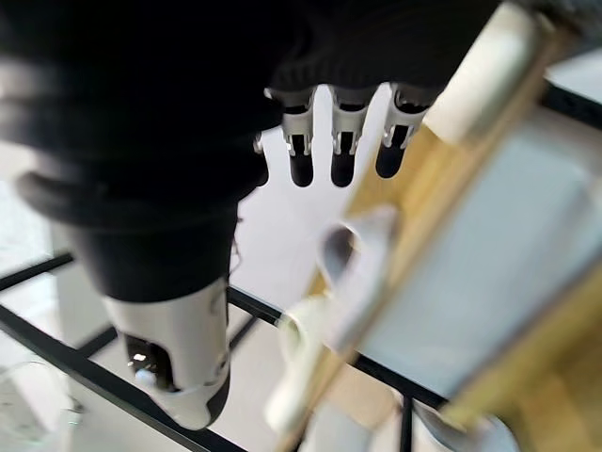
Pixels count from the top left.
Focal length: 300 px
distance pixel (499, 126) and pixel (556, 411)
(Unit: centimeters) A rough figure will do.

Estimated: 47 cm.

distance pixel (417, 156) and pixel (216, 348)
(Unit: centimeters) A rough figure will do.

Estimated: 37 cm.

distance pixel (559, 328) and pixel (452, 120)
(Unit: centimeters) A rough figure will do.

Estimated: 37 cm.

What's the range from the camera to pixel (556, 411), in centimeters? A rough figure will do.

Looks like 42 cm.

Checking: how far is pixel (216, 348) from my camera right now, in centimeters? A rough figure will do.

The camera is 8 cm from pixel (216, 348).

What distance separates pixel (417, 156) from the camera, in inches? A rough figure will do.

Roughly 15 in.

